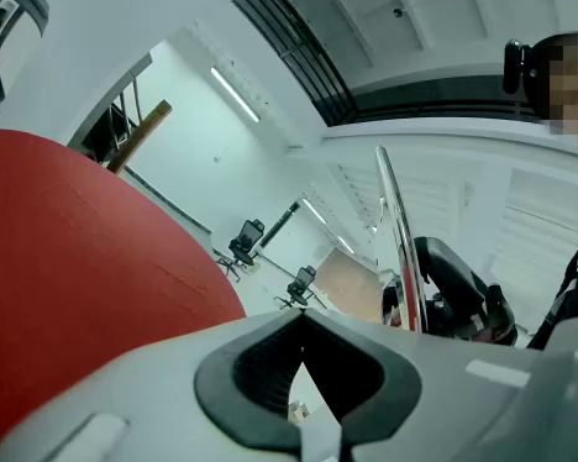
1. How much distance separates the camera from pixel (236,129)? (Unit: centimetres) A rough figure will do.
341 cm
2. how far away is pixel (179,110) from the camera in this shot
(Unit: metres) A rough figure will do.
2.79 m
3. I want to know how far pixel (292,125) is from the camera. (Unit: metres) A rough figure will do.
2.74 m
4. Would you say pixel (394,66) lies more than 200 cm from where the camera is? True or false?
true
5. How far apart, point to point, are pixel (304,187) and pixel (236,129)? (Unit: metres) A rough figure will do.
2.18 m
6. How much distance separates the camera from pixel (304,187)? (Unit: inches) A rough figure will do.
186 in
